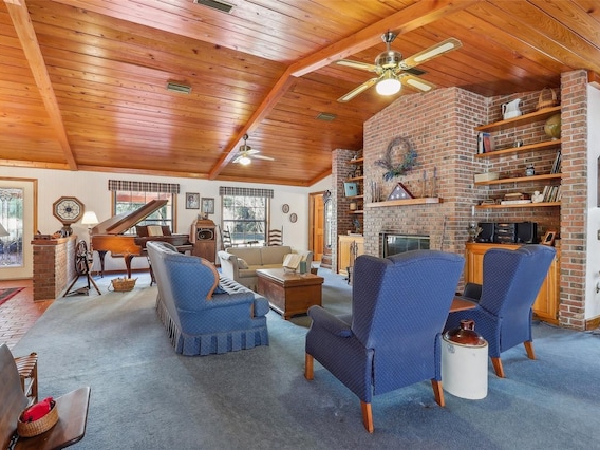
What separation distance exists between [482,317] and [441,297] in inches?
36.0

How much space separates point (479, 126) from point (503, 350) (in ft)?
11.2

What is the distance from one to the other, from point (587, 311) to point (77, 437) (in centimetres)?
484

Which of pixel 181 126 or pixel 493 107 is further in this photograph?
pixel 181 126

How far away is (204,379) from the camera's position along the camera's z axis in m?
2.49

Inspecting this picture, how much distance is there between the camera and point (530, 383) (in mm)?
2446

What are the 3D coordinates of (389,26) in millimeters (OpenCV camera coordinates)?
(848, -1883, 3050)

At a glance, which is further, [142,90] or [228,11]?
[142,90]

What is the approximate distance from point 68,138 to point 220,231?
3.89 m

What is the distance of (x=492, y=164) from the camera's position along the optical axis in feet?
15.8

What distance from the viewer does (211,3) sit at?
9.71ft

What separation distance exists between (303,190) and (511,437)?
8.40m

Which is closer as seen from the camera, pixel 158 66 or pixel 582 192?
pixel 582 192

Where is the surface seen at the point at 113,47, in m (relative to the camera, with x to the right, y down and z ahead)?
(-2.26, -2.15, 3.86)

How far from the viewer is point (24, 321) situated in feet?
12.6

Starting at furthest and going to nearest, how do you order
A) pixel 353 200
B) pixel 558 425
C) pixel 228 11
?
pixel 353 200 → pixel 228 11 → pixel 558 425

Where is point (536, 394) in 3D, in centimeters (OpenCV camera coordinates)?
(169, 122, 230)

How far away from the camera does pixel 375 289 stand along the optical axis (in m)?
1.76

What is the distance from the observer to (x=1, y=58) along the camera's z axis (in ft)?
13.0

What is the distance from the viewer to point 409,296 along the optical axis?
72.8 inches

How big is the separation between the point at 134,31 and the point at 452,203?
15.1 ft

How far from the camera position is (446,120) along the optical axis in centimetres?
465

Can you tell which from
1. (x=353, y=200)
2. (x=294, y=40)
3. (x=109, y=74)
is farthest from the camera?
(x=353, y=200)
